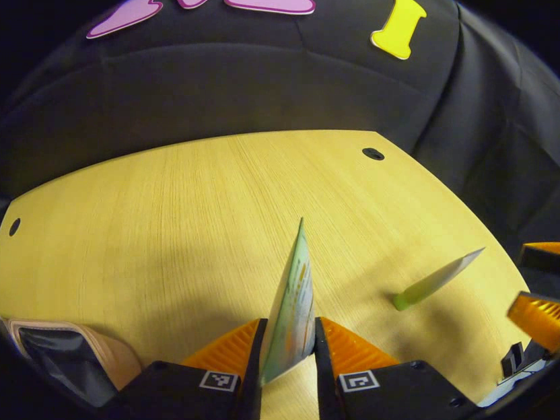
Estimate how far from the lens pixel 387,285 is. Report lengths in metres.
0.212 metres

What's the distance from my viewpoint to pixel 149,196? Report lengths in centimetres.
27.5 centimetres

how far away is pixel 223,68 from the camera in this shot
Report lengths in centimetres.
26.6 centimetres

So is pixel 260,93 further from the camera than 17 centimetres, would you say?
yes

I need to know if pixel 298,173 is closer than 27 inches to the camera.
yes

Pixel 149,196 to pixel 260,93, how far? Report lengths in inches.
10.6 inches

